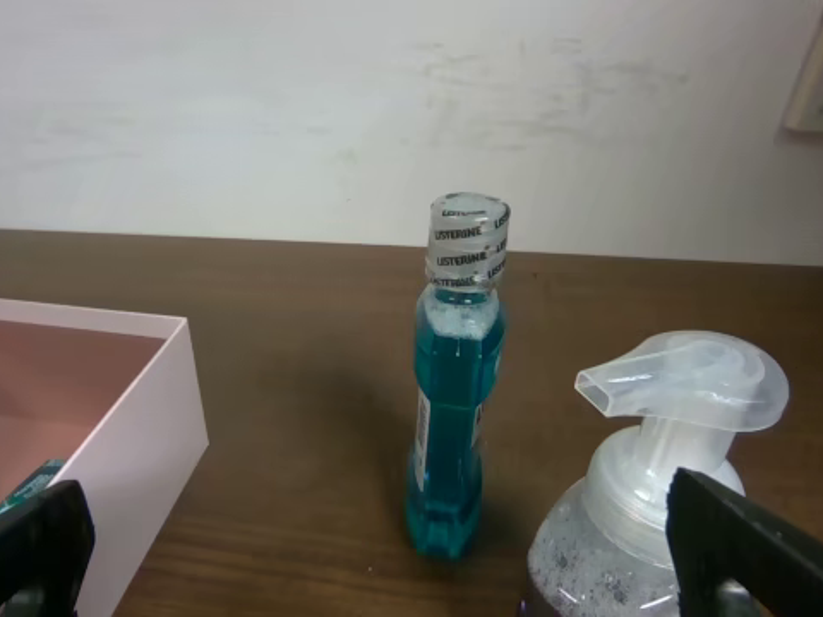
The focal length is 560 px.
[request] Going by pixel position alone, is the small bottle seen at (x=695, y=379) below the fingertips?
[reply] No.
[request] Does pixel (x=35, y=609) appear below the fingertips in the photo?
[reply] Yes.
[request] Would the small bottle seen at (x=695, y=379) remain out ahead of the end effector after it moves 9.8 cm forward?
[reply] No.
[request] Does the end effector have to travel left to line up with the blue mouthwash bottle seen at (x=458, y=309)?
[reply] No.
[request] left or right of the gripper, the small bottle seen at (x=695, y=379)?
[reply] right
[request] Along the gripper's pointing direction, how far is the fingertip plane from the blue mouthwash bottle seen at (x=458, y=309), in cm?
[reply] 12.5
